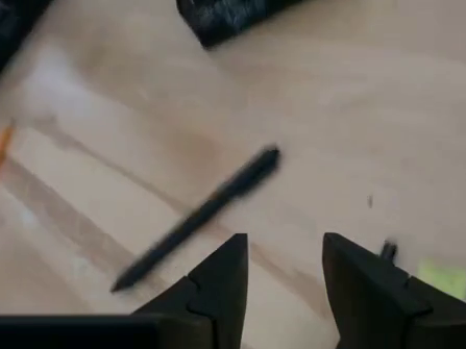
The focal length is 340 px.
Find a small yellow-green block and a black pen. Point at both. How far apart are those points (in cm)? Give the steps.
Small yellow-green block: pixel (448, 277), depth ≈ 15.1 cm
Black pen: pixel (255, 171), depth ≈ 20.6 cm
Offset across the image ≈ 10.0 cm
Depth offset = 20.6 - 15.1 = 5.5 cm
Distance = √(offset across the image² + depth offset²) = √(10.0² + 5.5²) = 11.4 cm
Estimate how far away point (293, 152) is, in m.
0.207
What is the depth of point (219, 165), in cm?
22.6
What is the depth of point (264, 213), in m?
0.200
